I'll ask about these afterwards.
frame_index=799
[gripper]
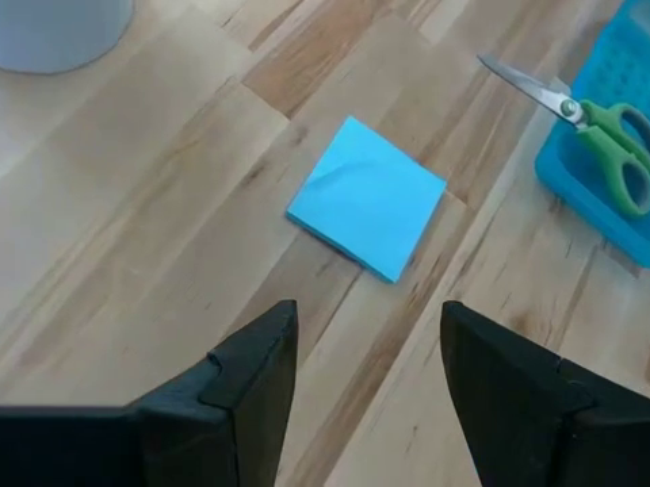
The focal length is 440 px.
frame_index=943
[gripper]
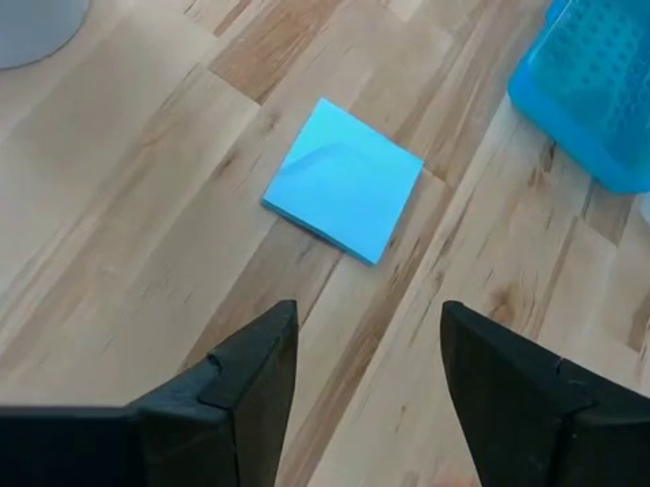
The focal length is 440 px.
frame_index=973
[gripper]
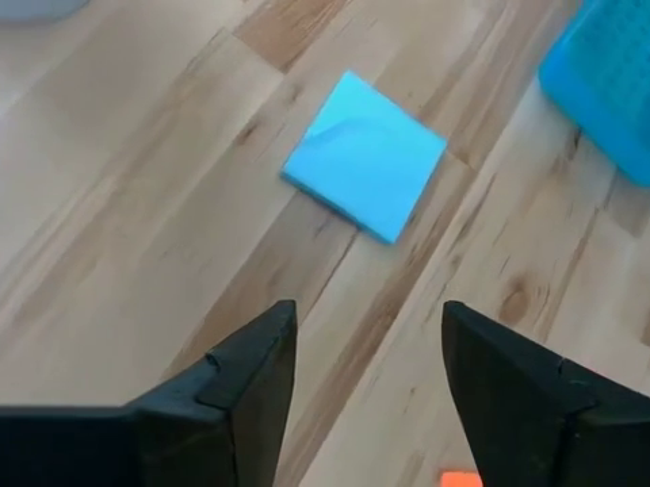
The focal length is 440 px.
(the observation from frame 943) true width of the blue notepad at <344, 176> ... 0.08 meters
